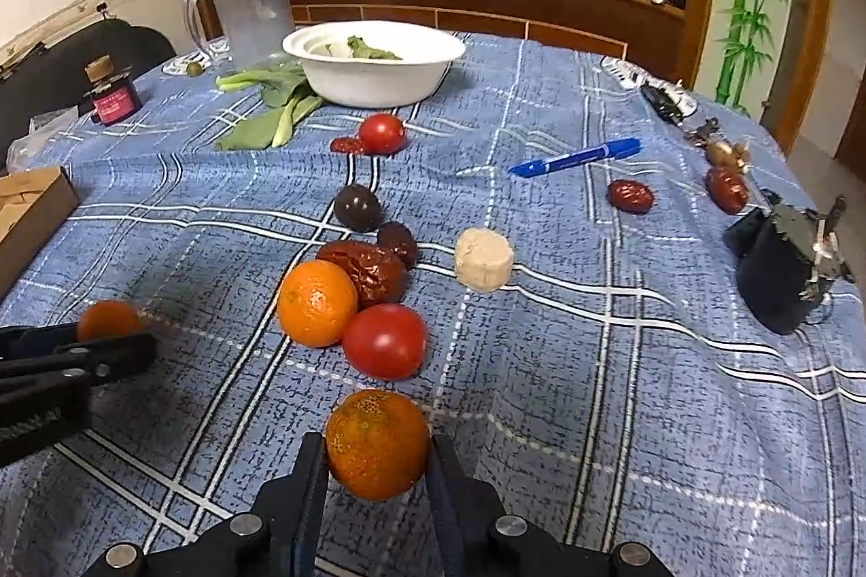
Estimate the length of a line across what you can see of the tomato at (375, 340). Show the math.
Real span ≈ 3.2 cm
Edge pixels: (342, 337), (426, 345)
Span in pixels = √((426 - 342)² + (345 - 337)²) = 84 px
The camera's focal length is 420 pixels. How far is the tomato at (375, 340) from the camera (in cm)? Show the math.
Distance = focal length · real span / span in pixels = 420 · 3.2 / 84 = 16.0 cm
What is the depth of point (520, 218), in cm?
21.5
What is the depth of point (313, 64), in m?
0.269
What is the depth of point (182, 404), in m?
0.170
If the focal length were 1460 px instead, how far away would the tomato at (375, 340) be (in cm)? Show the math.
Distance = focal length · real span / span in pixels = 1460 · 3.2 / 84 = 55.6 cm
